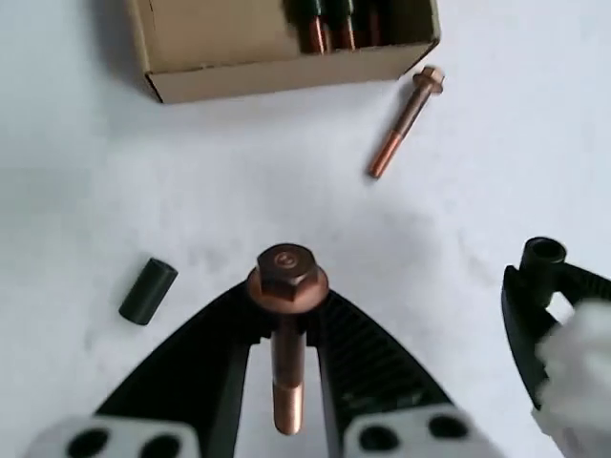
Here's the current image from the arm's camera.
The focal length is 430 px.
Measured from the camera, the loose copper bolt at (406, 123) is 26.5 centimeters away.
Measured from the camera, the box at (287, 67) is 22.1 centimeters away.
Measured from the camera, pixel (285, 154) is 26.4 centimeters away.
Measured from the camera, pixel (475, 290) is 28.3 centimeters away.
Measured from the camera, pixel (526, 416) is 28.6 centimeters away.
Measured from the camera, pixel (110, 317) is 24.8 centimeters away.
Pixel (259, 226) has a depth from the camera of 26.2 centimeters.
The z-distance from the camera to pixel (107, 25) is 24.8 centimeters.
